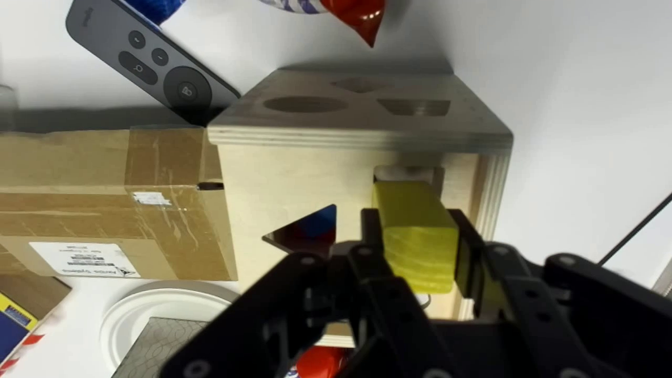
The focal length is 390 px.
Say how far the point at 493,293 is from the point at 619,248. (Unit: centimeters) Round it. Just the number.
34
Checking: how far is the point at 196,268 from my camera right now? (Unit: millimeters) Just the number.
335
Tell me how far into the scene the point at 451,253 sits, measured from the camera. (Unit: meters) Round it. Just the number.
0.14
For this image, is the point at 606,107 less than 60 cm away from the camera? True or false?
true
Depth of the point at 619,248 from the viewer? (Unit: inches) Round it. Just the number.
14
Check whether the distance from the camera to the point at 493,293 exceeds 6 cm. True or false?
true
